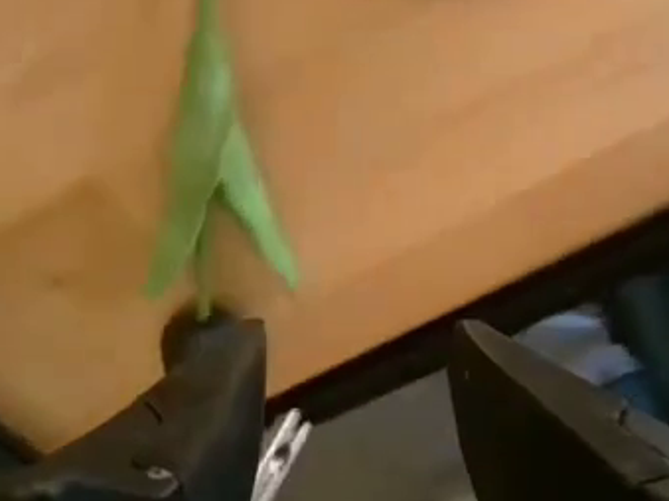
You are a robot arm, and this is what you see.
Of the spot at pixel (162, 409) and the spot at pixel (618, 2), which lies nearer to the camera? I'd say the spot at pixel (162, 409).
What is the depth value of the spot at pixel (573, 267) in centimeters? Estimated at 28.8cm.
How much distance separates the camera from the spot at pixel (587, 121) in centimeters? About 24.5cm from the camera.
Depth reading at the spot at pixel (77, 150) in centimeters? The camera is 19.9cm from the spot at pixel (77, 150).
the spot at pixel (74, 304) or the spot at pixel (494, 415) nearer to camera The nearer one is the spot at pixel (494, 415).
Checking: how far is the spot at pixel (77, 150) from the spot at pixel (618, 2) in centimeters? About 18.4cm, straight-line.
